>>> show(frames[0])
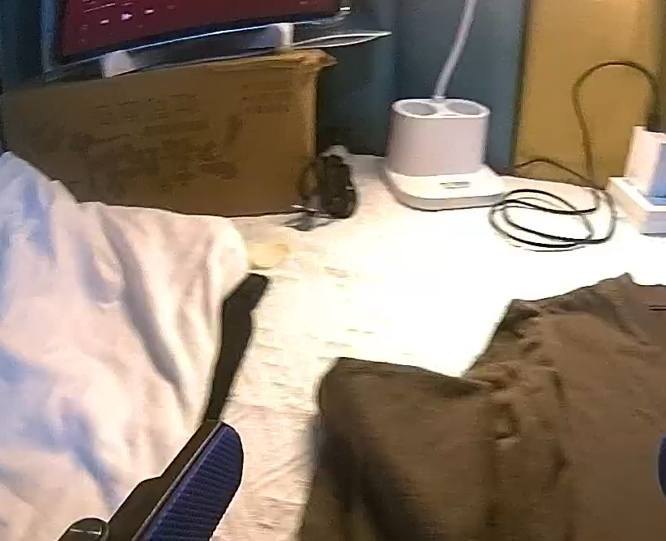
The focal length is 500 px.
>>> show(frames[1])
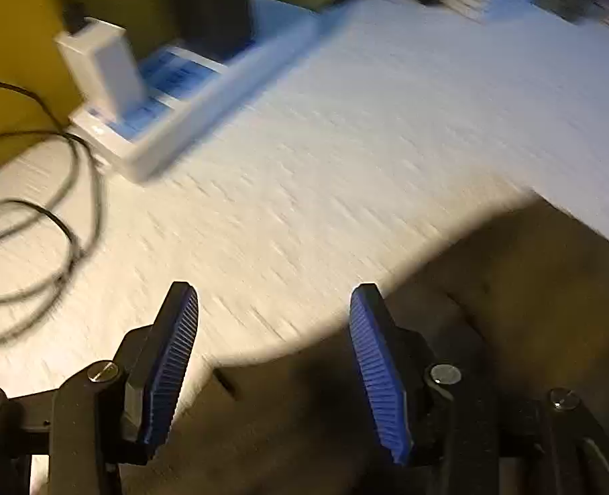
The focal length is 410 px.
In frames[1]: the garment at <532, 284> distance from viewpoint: 17 cm.
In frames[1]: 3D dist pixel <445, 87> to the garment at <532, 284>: 15 cm.
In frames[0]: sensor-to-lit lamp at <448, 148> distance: 44 cm.
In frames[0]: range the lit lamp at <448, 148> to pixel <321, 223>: 14 cm.
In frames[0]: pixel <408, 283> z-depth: 33 cm.
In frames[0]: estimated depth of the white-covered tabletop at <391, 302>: 31 cm.
